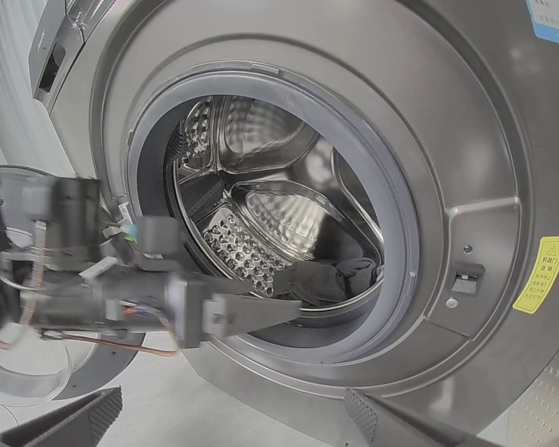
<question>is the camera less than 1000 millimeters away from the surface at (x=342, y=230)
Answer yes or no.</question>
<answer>Yes.</answer>
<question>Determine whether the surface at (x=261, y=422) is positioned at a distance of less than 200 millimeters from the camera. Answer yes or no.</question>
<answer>No.</answer>
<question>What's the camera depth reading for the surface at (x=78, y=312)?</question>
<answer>125 millimeters.</answer>
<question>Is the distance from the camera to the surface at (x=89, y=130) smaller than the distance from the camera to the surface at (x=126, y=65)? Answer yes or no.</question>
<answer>No.</answer>
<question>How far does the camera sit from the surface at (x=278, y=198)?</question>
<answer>537 millimeters.</answer>
